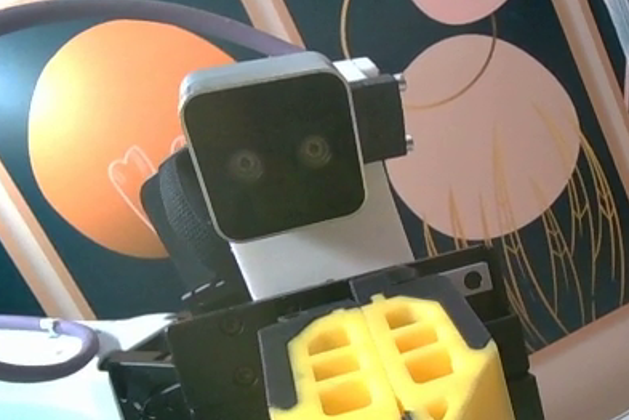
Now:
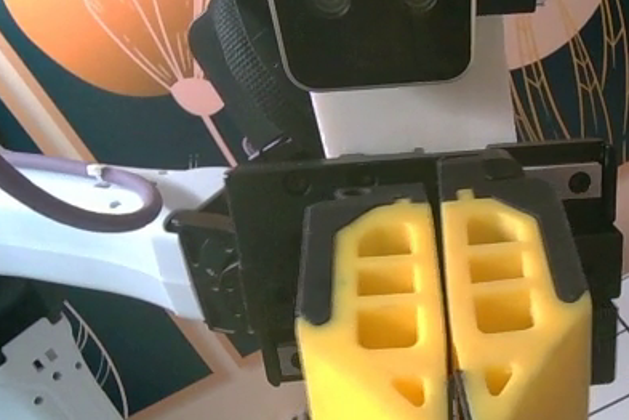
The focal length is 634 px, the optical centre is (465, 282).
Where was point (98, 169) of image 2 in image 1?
moved
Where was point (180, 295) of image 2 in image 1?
moved
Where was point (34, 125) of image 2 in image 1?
[39, 283]
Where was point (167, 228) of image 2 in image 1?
moved
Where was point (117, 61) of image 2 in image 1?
[131, 226]
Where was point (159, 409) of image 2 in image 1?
out of view
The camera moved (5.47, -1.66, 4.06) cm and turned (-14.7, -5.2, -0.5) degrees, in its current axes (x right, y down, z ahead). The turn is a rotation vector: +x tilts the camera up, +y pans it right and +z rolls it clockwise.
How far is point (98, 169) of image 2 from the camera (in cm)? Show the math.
Same point in image 1: it moved, so can't triangulate
Depth by eye ≈ 31.3 cm
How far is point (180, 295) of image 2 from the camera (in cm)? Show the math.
Same point in image 1: it moved, so can't triangulate
Depth by eye ≈ 28.2 cm
